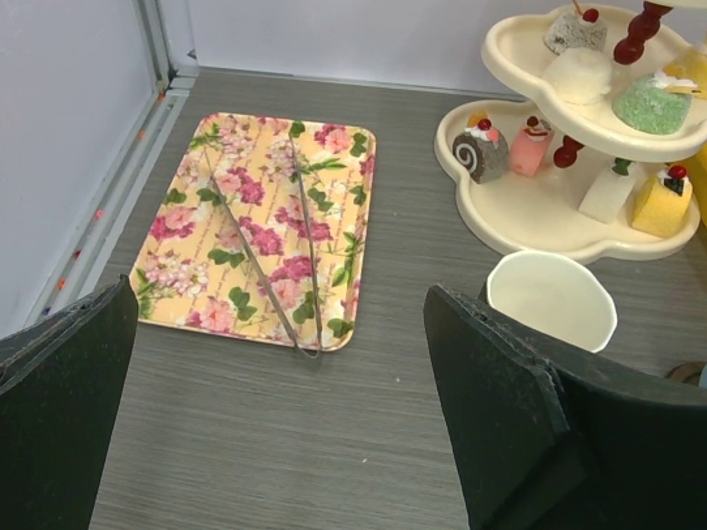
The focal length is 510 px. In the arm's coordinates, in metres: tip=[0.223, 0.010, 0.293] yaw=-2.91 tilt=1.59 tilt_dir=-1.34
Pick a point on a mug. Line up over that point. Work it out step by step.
Mug: pixel (544, 290)
Going straight down, the gripper lands at: (292, 521)
Error right in the image ≈ 0.184 m
Error up in the image ≈ 0.128 m
Image right, in the arm's axes = (cos(yaw), sin(yaw)) = (cos(-2.91), sin(-2.91)) = (-0.973, -0.230)
Image up, in the arm's axes = (-sin(yaw), cos(yaw)) = (0.230, -0.973)
Move = error right * image right + error up * image up = 0.184 * (-0.973, -0.230) + 0.128 * (0.230, -0.973) = (-0.150, -0.167) m
Goal = tip + move = (0.223, 0.010) + (-0.150, -0.167) = (0.073, -0.157) m
Distance to move = sqrt((-0.150)^2 + (-0.167)^2) = 0.224 m
Lined up before the move (within 0.02 m)? 0.224 >= 0.02, so no
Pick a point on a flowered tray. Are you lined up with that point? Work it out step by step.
Flowered tray: pixel (193, 277)
Going straight down, the gripper lands at: (292, 521)
Error right in the image ≈ -0.094 m
Error up in the image ≈ 0.207 m
Image right, in the arm's axes = (cos(yaw), sin(yaw)) = (cos(-2.91), sin(-2.91)) = (-0.973, -0.230)
Image up, in the arm's axes = (-sin(yaw), cos(yaw)) = (0.230, -0.973)
Move = error right * image right + error up * image up = -0.094 * (-0.973, -0.230) + 0.207 * (0.230, -0.973) = (0.139, -0.180) m
Goal = tip + move = (0.223, 0.010) + (0.139, -0.180) = (0.362, -0.170) m
Distance to move = sqrt(0.139^2 + (-0.180)^2) = 0.227 m
Lined up (within 0.02 m)? 0.227 >= 0.02, so no
